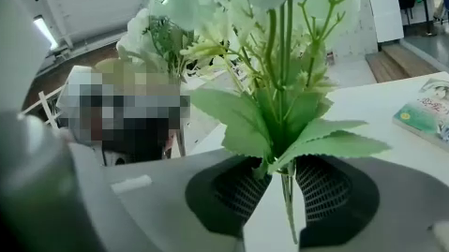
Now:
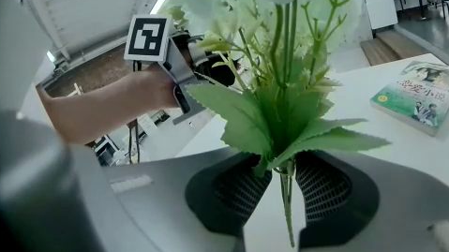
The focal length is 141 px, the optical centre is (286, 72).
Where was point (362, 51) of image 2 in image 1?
[367, 64]
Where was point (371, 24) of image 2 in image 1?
[377, 38]
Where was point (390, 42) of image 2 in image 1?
[395, 56]
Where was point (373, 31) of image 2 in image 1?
[379, 44]
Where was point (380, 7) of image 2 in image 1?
[387, 21]
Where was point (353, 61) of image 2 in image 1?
[358, 72]
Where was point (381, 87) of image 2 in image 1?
[402, 105]
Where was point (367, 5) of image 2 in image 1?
[375, 18]
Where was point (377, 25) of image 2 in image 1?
[383, 39]
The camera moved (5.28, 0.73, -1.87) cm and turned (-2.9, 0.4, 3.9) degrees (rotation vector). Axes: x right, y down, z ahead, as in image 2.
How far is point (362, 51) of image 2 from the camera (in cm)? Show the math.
In image 1: (367, 64)
Lens distortion: too large to triangulate
Depth by eye ≈ 241.0 cm
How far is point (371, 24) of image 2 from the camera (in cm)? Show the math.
In image 1: (377, 38)
Lens distortion: too large to triangulate
Depth by eye ≈ 243.3 cm
